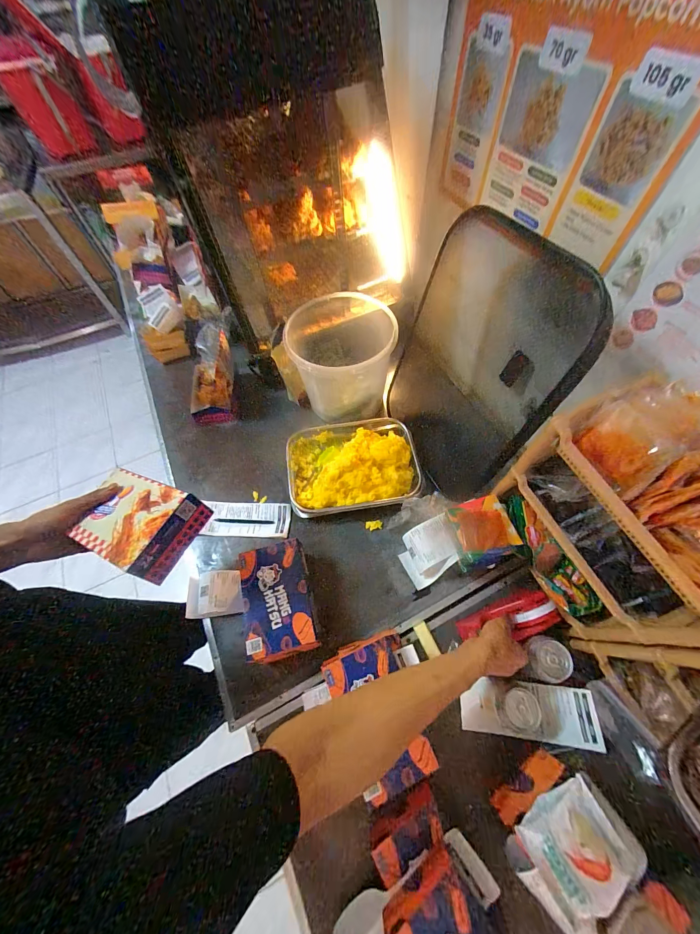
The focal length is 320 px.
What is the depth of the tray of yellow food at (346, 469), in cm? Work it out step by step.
Opposite edges: (287, 480), (417, 458)
Actual size: about 29.7 cm
Size in the image = sqrt((417 - 287)^2 + (480 - 458)^2) = 132 px
Distance from the camera = focal length * actual size / size in the image = 320 * 29.7 / 132 = 72.0 cm
